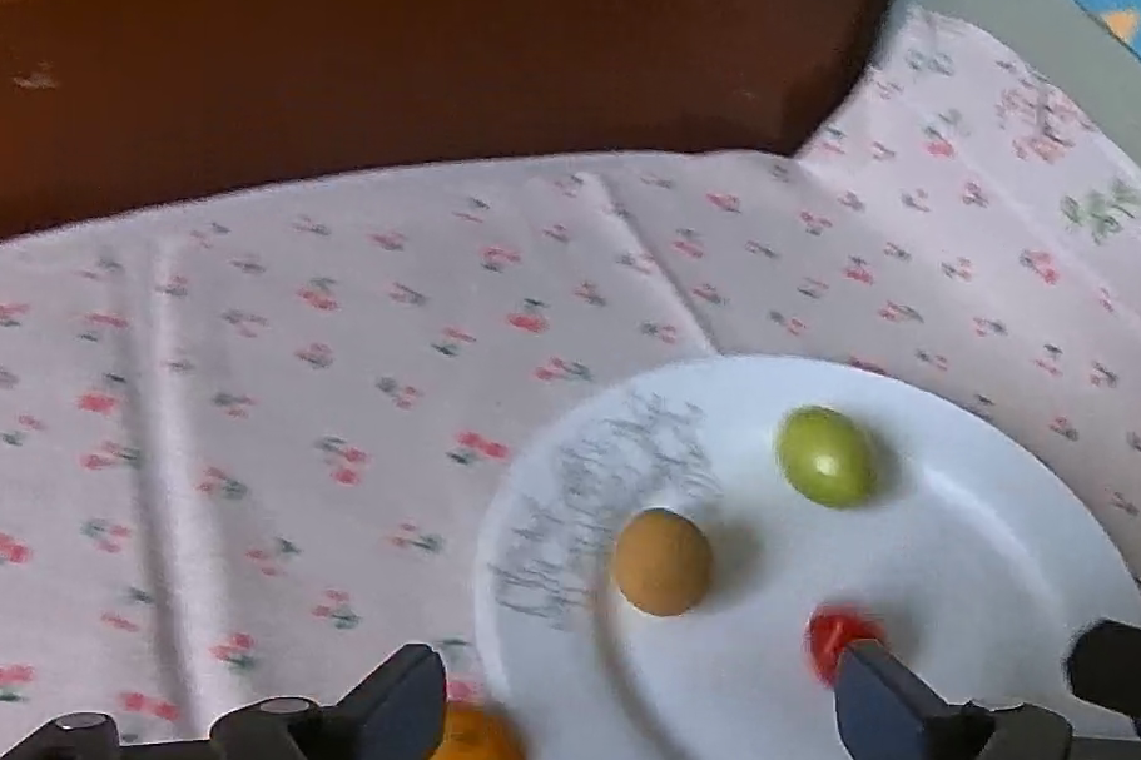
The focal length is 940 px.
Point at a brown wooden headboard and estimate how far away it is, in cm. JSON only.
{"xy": [392, 11], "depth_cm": 33.3}
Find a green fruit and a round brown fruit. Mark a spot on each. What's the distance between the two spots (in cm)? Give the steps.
Green fruit: at (822, 457), depth ≈ 28.2 cm
Round brown fruit: at (663, 559), depth ≈ 24.6 cm
Offset across the image ≈ 5.6 cm
Depth offset = 28.2 - 24.6 = 3.6 cm
Distance = √(offset across the image² + depth offset²) = √(5.6² + 3.6²) = 6.7 cm
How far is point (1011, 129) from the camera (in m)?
0.37
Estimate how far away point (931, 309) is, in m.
0.39
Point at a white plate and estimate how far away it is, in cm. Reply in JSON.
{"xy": [1007, 521], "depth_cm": 29.8}
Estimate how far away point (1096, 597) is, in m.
0.28
